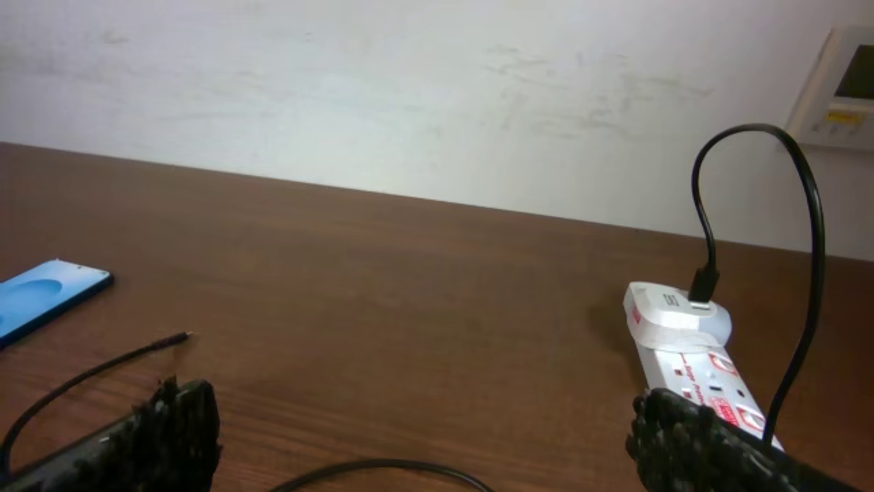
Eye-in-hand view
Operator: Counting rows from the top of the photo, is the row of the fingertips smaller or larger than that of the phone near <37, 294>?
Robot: Larger
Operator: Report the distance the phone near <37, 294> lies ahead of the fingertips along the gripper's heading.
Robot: 24.7 cm
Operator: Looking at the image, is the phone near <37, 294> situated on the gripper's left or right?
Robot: Left
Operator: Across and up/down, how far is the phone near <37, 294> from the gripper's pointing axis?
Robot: 33.7 cm left, 12.2 cm down
